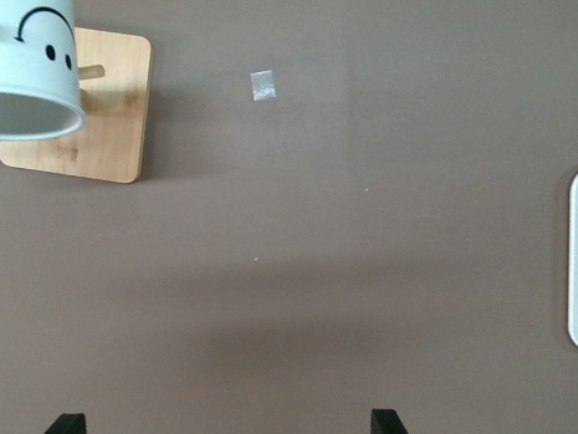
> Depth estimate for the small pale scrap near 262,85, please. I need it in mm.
The small pale scrap near 262,85 sits about 537 mm away.
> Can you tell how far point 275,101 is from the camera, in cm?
It's about 53.8 cm away.
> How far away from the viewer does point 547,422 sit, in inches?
I'd say 22.7 in.
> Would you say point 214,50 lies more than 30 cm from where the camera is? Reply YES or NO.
YES
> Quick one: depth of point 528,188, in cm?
I'd estimate 55.0 cm.
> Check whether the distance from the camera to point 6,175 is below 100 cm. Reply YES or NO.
YES
